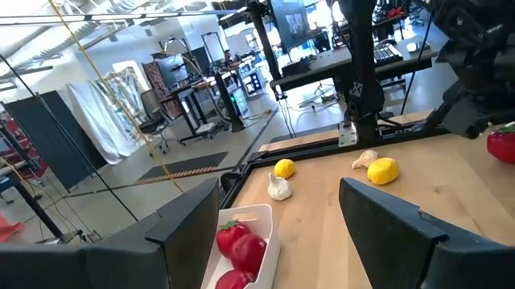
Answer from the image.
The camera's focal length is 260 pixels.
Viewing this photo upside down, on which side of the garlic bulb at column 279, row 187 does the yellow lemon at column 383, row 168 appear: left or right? left
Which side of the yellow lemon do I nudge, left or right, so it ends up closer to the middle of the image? right
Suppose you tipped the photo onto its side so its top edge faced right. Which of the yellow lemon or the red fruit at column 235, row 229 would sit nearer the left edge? the red fruit
